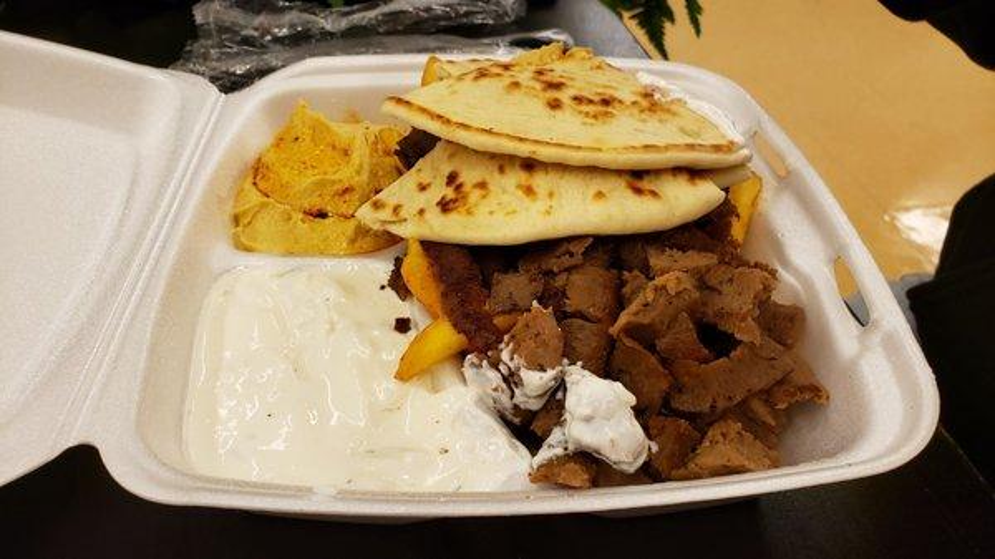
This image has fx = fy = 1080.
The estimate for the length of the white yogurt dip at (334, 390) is 10.9 cm.
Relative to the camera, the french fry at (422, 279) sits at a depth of 35.0 cm.
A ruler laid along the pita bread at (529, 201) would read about 11.8 cm.
